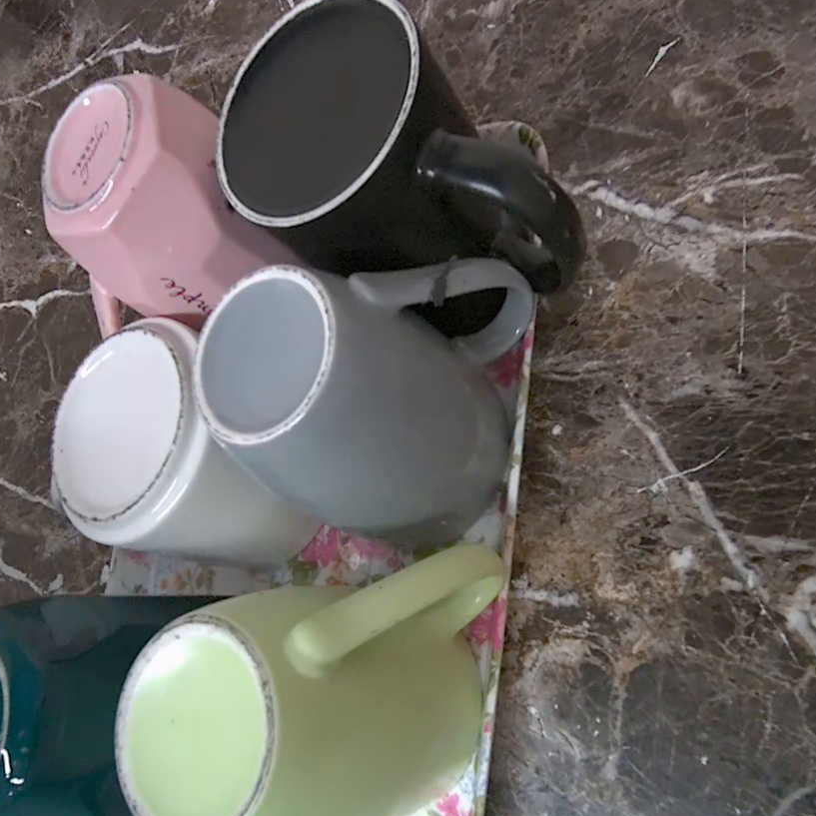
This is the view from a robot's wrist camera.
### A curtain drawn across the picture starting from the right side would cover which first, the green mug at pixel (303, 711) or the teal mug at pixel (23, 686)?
the green mug

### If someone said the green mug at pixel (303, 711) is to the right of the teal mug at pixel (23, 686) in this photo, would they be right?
yes

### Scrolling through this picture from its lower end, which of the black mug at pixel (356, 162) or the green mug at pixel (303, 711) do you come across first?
the green mug

